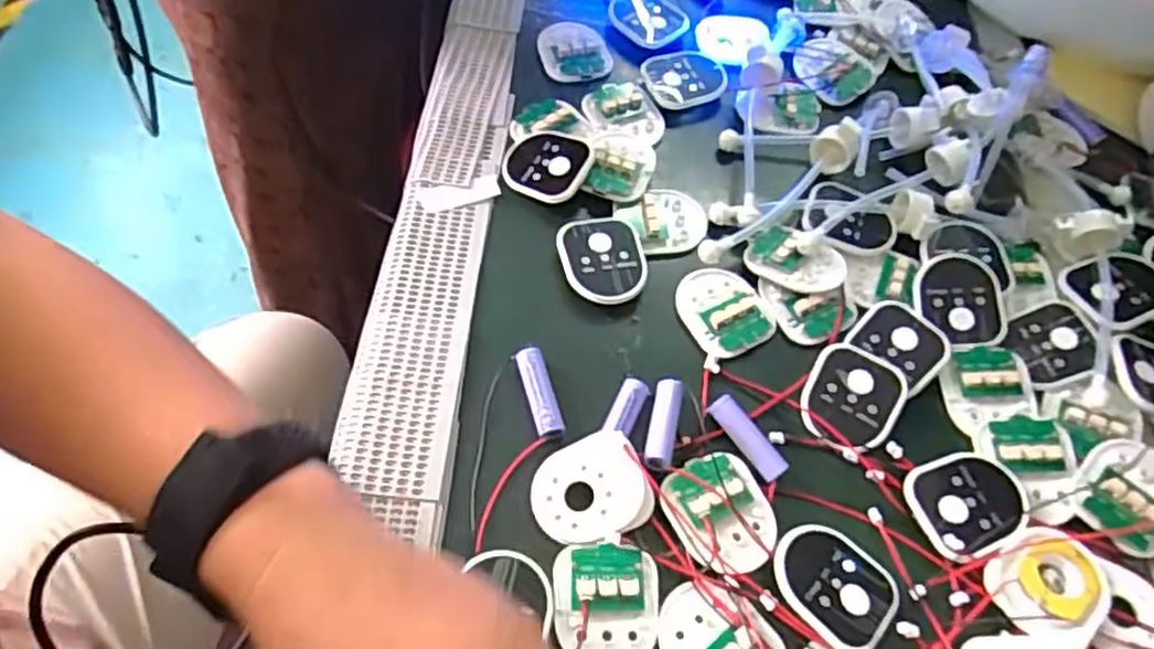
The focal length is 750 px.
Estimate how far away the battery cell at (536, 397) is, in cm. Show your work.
Endpoints: (525, 347), (553, 435)
Physical size ≈ 5.0 cm
Apparent size = √((553 − 525)² + (435 − 347)²) = 92 px
Distance from the camera = focal length × physical size / apparent size = 750 × 5.0 / 92 = 40.8 cm
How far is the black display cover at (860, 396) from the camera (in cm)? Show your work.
Endpoints: (808, 373), (900, 416)
Physical size ≈ 5.5 cm
Apparent size = √((900 − 808)² + (416 − 373)²) = 102 px
Distance from the camera = focal length × physical size / apparent size = 750 × 5.5 / 102 = 40.4 cm
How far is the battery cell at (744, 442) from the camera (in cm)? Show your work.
Endpoints: (715, 399), (780, 476)
Physical size ≈ 5.3 cm
Apparent size = √((780 − 715)² + (476 − 399)²) = 101 px
Distance from the camera = focal length × physical size / apparent size = 750 × 5.3 / 101 = 39.4 cm
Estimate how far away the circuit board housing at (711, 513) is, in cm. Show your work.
Endpoints: (688, 461), (754, 571)
Physical size ≈ 6.4 cm
Apparent size = √((754 − 688)² + (571 − 461)²) = 128 px
Distance from the camera = focal length × physical size / apparent size = 750 × 6.4 / 128 = 37.5 cm
